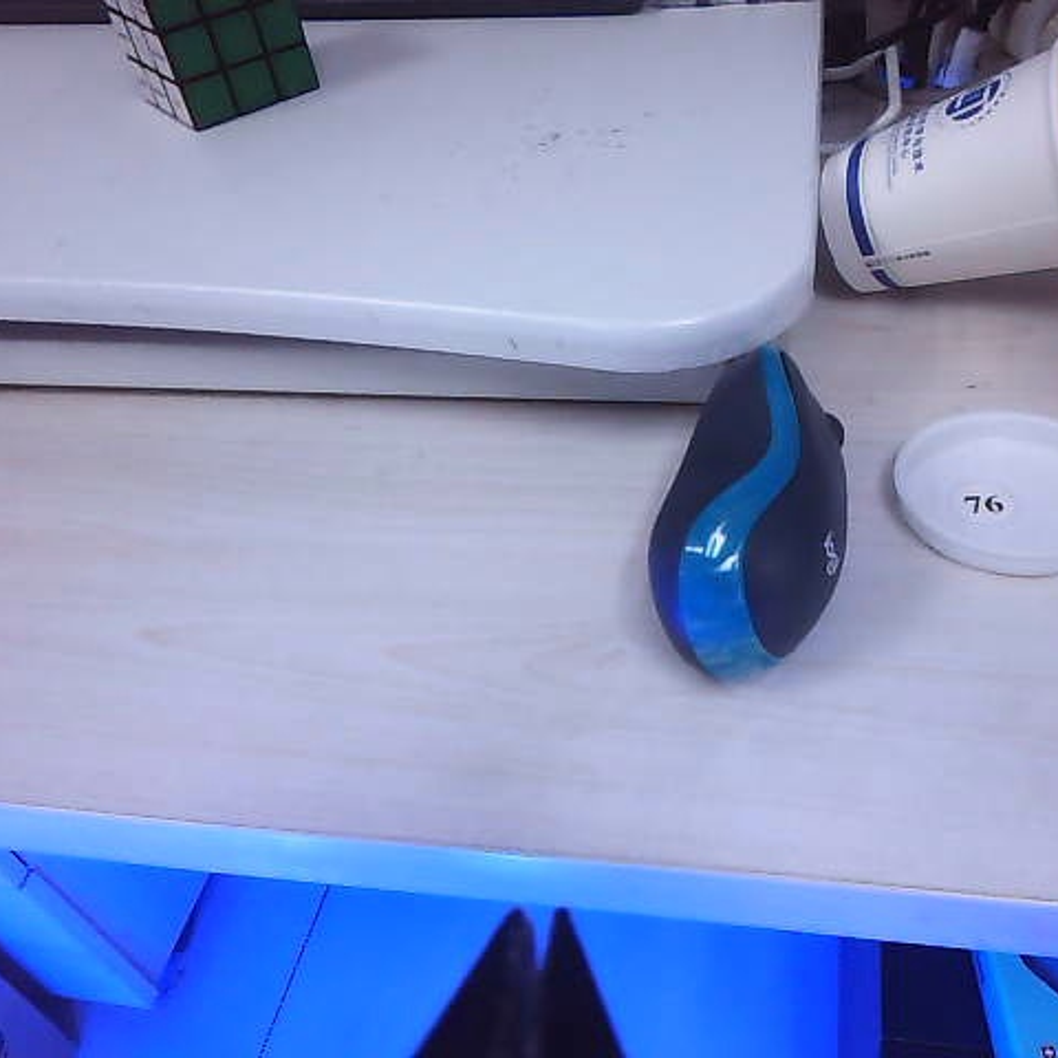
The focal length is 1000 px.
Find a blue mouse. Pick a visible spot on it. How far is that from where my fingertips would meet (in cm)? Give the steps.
Where the fingertips would meet: at (544, 916), depth ≈ 9.6 cm
Blue mouse: at (757, 523), depth ≈ 23.4 cm
Forward = object depth − fingertip depth = 23.4 − 9.6 = 13.8 cm
Right of the fingertips ≈ 3.7 cm
Down from the fingertips ≈ -3.8 cm
Distance = √(forward² + right² + down²) = √(13.8² + 3.7² + (-3.8)²) = 14.8 cm
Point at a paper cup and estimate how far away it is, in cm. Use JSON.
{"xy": [981, 157], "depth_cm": 32.5}
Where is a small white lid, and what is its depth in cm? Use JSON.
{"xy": [1017, 492], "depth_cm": 30.5}
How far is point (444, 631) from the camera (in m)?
0.287
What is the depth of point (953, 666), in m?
0.264
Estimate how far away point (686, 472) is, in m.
0.254
